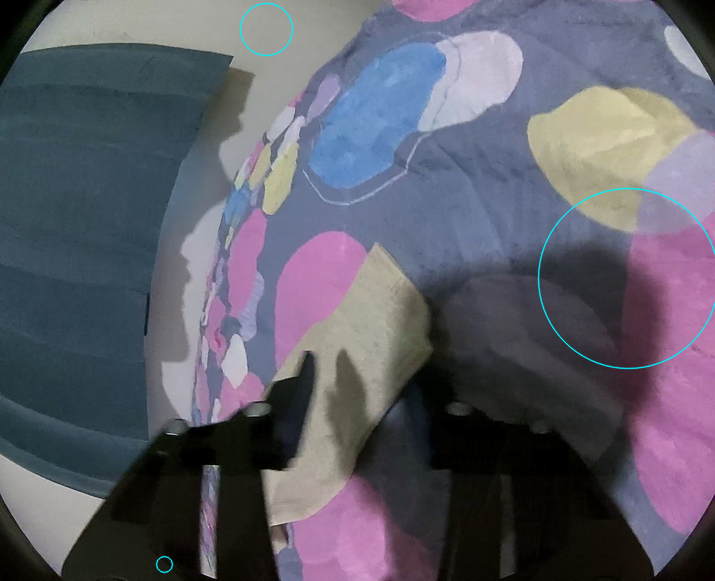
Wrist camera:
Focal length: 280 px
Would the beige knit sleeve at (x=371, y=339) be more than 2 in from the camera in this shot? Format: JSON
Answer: {"result": true}
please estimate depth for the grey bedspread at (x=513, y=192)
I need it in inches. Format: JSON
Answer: {"result_in": 3.0}
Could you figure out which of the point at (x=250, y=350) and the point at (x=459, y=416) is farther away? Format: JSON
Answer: {"result": "point at (x=250, y=350)"}
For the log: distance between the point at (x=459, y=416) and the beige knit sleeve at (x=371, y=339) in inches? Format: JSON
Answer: {"result_in": 2.4}
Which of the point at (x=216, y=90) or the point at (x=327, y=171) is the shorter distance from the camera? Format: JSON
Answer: {"result": "point at (x=327, y=171)"}
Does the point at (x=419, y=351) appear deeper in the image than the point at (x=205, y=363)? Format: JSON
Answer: {"result": false}
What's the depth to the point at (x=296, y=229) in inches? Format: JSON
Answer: {"result_in": 8.9}
